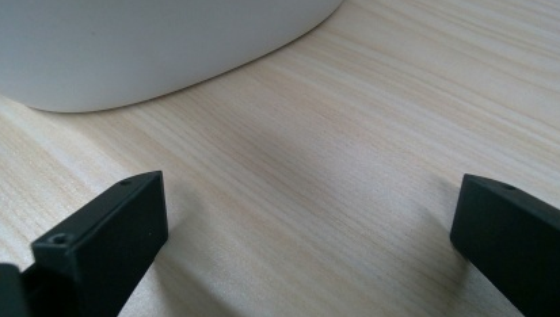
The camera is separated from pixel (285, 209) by 10.5 centimeters.
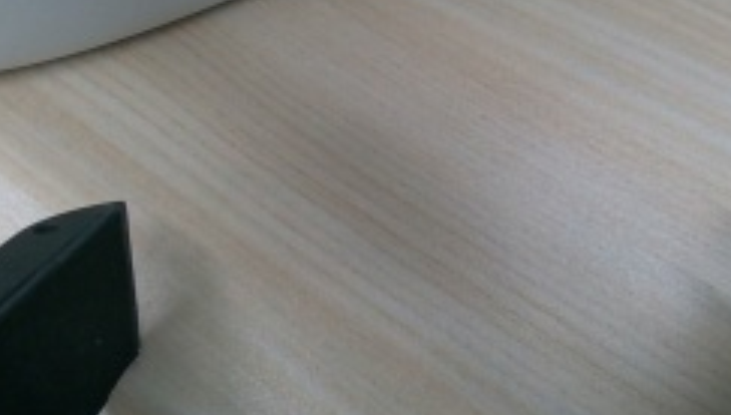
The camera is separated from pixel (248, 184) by 11.4 centimeters.
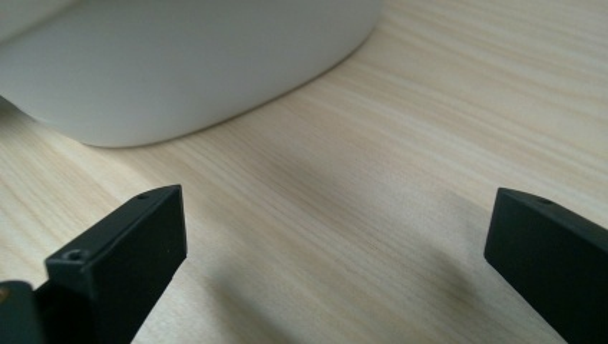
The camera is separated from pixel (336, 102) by 14.7 centimeters.
